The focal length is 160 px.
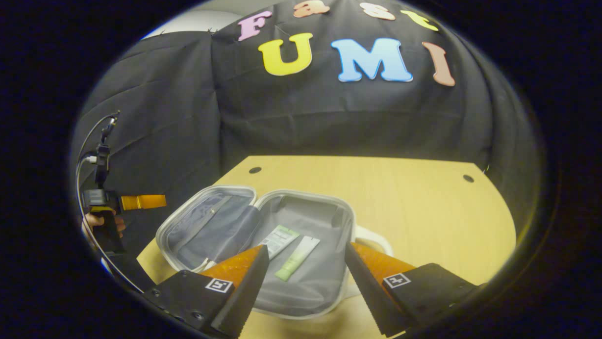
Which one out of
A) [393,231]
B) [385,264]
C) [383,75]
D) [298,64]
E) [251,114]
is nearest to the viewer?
[385,264]

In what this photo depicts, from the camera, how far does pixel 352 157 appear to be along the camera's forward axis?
1.942 ft

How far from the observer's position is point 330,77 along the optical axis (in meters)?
0.549

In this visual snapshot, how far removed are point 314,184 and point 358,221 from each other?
0.195 metres

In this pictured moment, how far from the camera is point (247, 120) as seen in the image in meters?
0.752

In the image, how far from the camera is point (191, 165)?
0.668m

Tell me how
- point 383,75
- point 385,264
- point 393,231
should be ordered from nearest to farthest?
1. point 385,264
2. point 393,231
3. point 383,75

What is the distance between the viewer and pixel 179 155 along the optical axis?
0.595 meters

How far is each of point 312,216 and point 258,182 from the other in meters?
0.254

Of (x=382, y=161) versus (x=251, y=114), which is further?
(x=251, y=114)

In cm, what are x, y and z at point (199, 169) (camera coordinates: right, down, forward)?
(-54.1, -0.6, 71.3)

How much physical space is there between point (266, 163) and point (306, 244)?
460 mm

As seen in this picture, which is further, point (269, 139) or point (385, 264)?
point (269, 139)

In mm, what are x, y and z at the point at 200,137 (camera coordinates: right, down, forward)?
(-529, -198, 686)

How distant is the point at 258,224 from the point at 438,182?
0.536 metres

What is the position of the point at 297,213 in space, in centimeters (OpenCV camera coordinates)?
(-0.8, 11.6, 35.6)

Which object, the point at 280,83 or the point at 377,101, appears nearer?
the point at 377,101

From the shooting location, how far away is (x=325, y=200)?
12.63 inches

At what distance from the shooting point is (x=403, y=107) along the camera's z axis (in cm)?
49.4

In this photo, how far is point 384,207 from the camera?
33.6 centimetres

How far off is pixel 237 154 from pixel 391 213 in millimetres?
834

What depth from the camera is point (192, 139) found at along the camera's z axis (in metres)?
0.648

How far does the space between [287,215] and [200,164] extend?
25.20 inches
